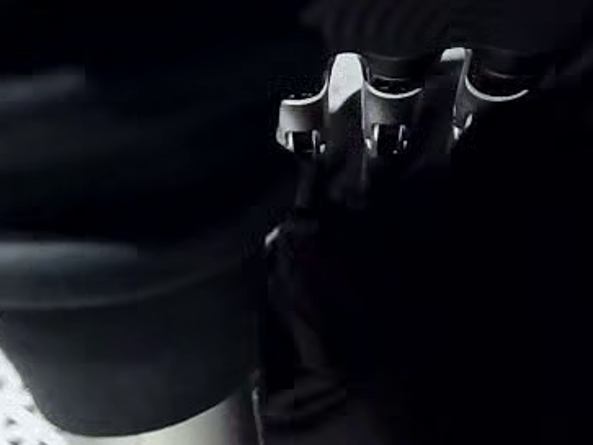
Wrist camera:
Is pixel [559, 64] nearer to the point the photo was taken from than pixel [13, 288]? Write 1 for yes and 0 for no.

0

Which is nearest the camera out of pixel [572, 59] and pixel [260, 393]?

Pixel [260, 393].

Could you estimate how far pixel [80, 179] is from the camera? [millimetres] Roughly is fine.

Roughly 47 mm.

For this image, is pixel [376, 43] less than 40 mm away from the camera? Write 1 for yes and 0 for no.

0

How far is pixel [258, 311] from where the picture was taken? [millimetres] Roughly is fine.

Roughly 60 mm.

